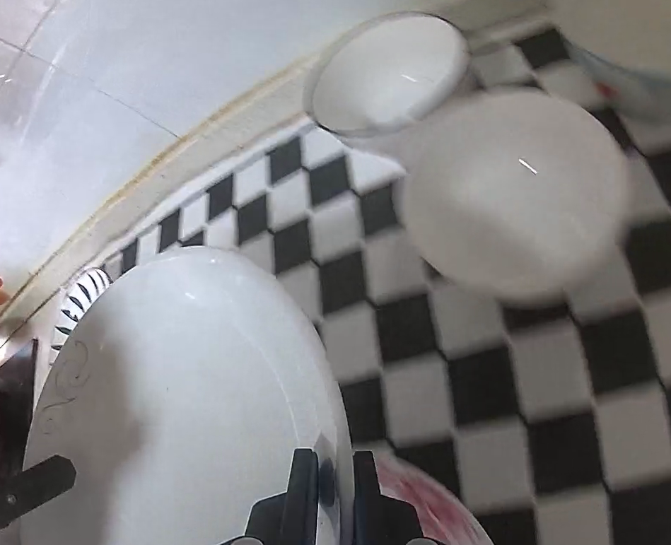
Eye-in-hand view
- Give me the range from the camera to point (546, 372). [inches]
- The estimated depth of point (546, 372) from the camera is 7.2 inches.
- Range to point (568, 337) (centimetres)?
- The camera sees point (568, 337) at a depth of 18.4 centimetres.
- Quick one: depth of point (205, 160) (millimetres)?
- Seen from the camera, point (205, 160) lies at a depth of 361 millimetres.
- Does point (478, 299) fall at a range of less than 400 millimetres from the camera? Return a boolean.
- True
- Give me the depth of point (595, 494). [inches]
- In this image, the depth of point (595, 494) is roughly 6.0 inches.
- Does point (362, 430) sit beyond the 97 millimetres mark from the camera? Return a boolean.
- True
